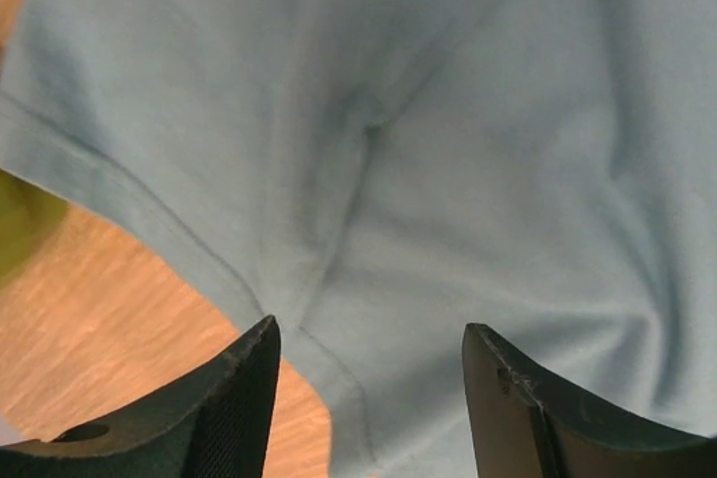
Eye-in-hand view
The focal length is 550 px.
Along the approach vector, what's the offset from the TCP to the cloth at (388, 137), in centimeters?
6.0
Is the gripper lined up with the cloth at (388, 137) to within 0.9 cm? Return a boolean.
False
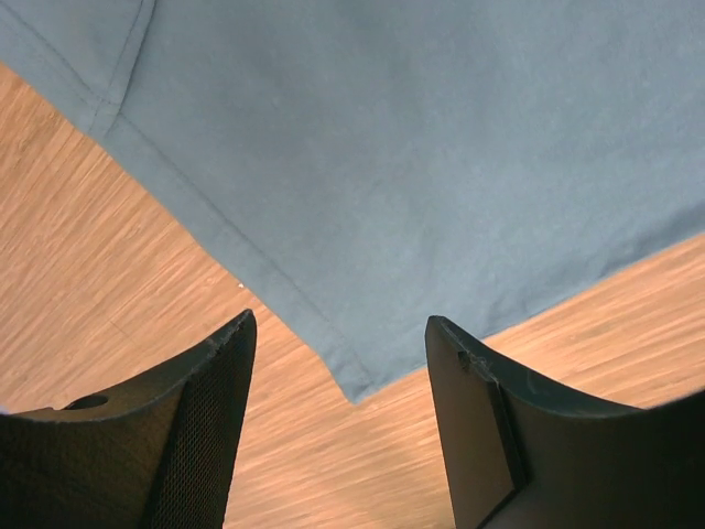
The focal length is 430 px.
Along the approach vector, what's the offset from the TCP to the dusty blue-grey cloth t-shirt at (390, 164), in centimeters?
8.3
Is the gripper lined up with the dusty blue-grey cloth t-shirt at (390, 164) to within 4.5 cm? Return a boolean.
True
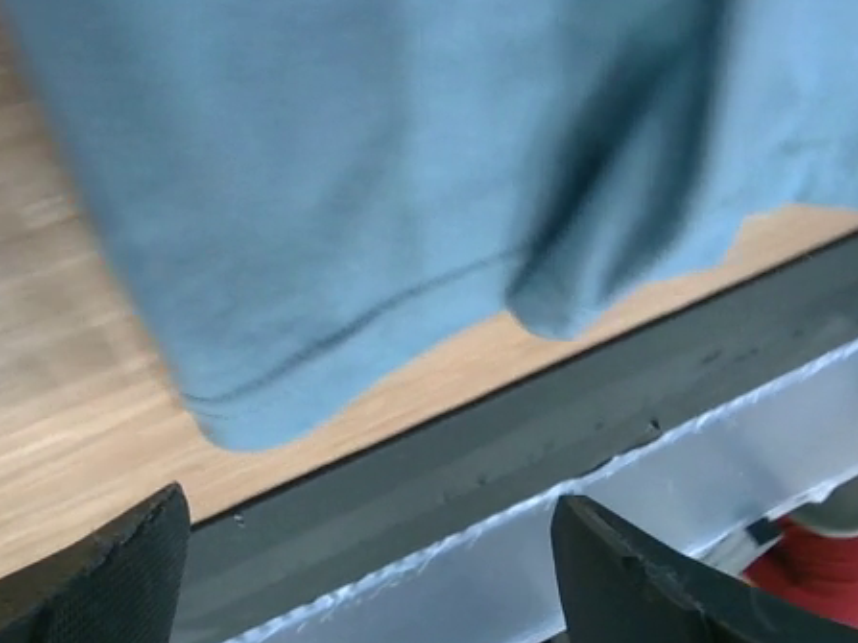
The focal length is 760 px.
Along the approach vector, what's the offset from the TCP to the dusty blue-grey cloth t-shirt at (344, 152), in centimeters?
4.6
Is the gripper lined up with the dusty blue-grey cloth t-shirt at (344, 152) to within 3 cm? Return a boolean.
False
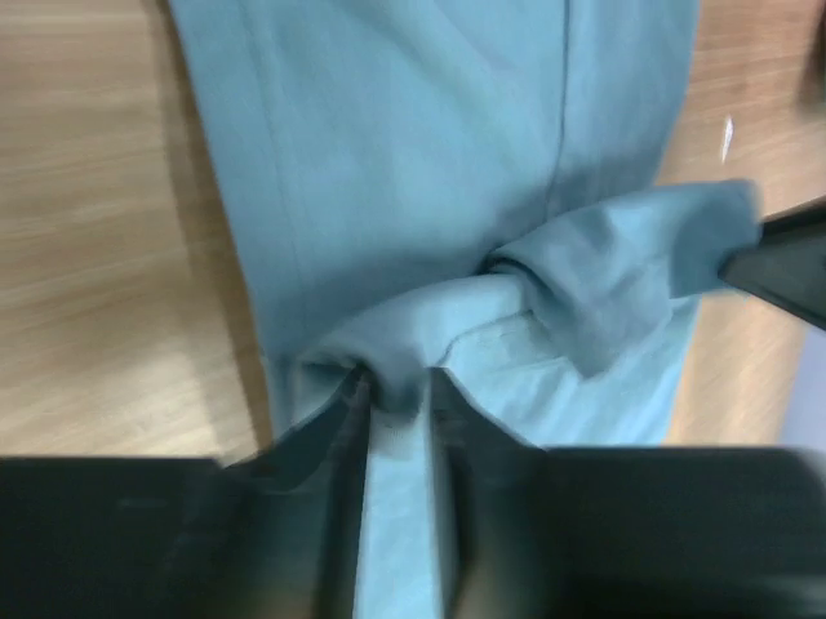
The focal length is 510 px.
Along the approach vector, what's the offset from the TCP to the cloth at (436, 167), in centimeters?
8.0
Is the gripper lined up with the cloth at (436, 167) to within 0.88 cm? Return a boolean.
False
